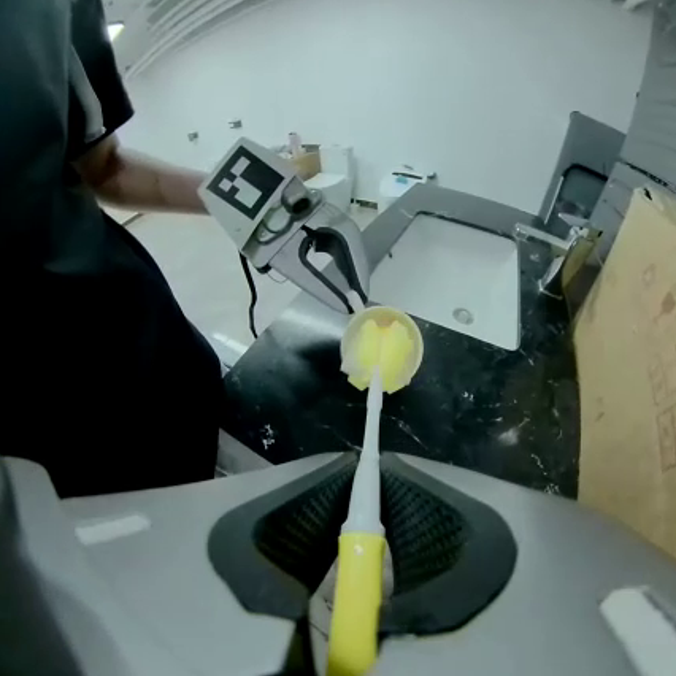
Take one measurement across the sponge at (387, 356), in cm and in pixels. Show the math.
Physical size: about 4.8 cm
Endpoints: (349, 352), (411, 359)
Size in the image = sqrt((411 - 349)^2 + (359 - 352)^2) = 62 px
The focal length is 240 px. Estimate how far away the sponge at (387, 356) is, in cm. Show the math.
Depth = focal length * physical size / size in the image = 240 * 4.8 / 62 = 18.6 cm
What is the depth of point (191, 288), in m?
1.67
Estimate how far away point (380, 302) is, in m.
0.42
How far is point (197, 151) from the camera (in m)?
2.84
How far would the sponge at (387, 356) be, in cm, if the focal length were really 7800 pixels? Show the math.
Depth = focal length * physical size / size in the image = 7800 * 4.8 / 62 = 603.9 cm
